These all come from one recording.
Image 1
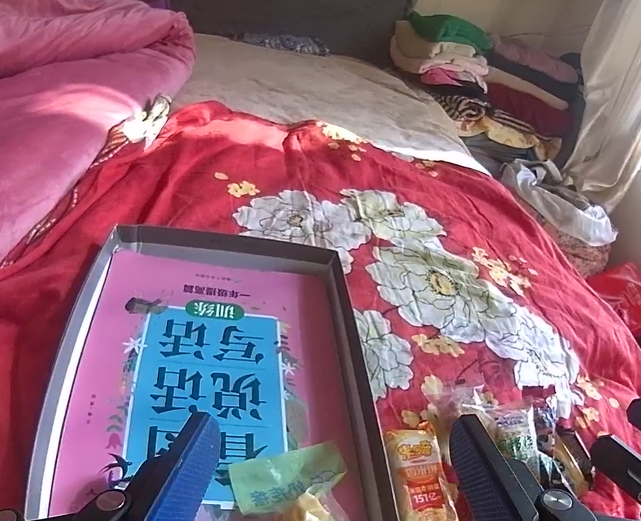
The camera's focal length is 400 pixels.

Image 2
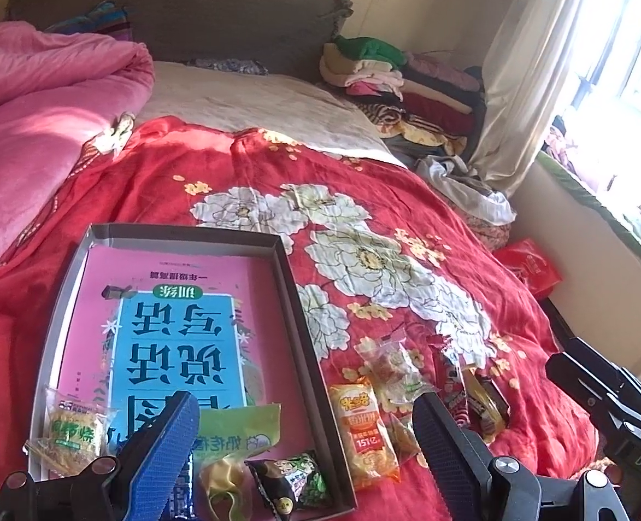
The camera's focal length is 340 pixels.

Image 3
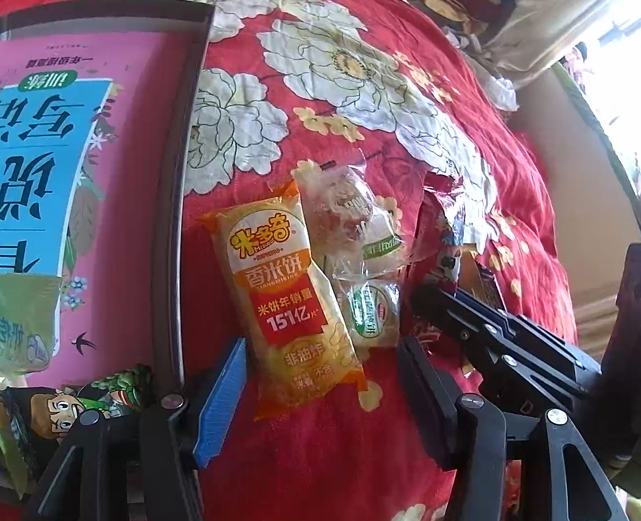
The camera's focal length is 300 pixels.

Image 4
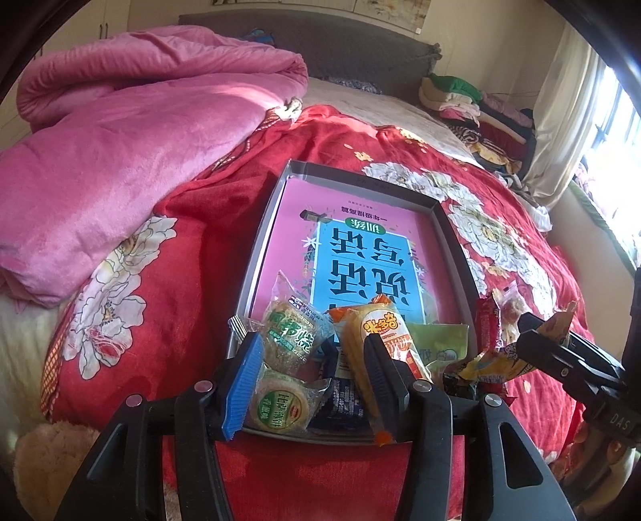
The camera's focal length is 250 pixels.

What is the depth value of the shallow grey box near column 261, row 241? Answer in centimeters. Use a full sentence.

Measured from the camera, the shallow grey box near column 261, row 241 is 21.5 cm away.

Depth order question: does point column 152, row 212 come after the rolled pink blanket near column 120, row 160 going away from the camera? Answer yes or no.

yes

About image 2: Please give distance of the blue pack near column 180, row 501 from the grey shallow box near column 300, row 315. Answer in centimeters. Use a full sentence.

The 3D distance between the blue pack near column 180, row 501 and the grey shallow box near column 300, row 315 comes to 19.4 cm.

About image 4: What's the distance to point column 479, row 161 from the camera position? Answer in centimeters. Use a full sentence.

Point column 479, row 161 lies at roughly 128.7 cm from the camera.

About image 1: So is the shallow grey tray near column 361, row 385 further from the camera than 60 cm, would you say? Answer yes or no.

no

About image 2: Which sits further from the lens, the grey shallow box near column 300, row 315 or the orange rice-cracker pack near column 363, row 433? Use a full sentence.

Of the orange rice-cracker pack near column 363, row 433 and the grey shallow box near column 300, row 315, the more distant from the viewpoint is the grey shallow box.

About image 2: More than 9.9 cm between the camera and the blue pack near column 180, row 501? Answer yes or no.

yes

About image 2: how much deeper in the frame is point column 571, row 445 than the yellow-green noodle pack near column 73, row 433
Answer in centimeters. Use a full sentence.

The depth offset of point column 571, row 445 relative to the yellow-green noodle pack near column 73, row 433 is 15.2 cm.

